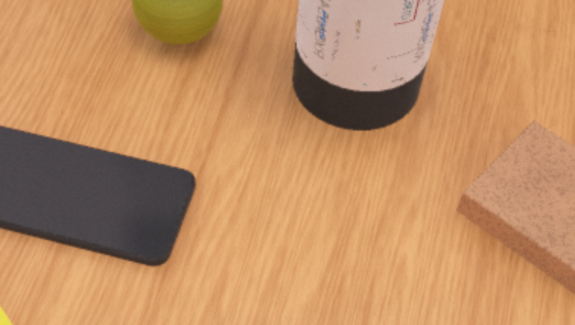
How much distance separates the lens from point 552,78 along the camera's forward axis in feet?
2.16

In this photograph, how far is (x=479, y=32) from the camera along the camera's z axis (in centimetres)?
68.0

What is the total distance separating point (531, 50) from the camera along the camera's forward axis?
672mm

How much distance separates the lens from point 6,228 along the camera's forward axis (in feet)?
1.83

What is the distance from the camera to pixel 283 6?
2.249 ft

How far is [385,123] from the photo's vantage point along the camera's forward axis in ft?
2.04

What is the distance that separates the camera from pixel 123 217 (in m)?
0.56

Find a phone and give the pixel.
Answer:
[72,195]
